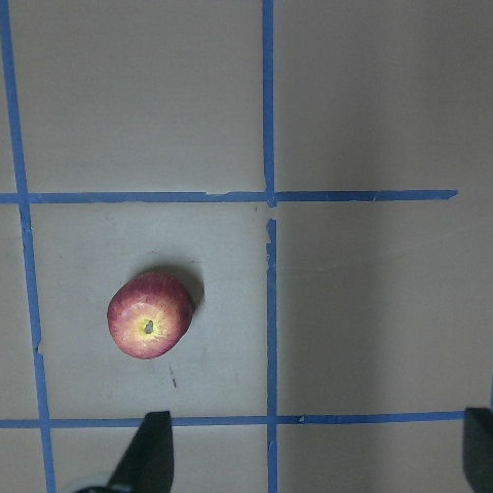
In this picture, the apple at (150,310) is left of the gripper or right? left
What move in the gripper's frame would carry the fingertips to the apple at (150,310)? Left: 5.0 inches, down: 1.1 inches, forward: 10.2 inches
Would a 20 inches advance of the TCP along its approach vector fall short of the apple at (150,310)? No
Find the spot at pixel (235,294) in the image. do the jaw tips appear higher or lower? Lower
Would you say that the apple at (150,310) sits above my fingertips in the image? Yes
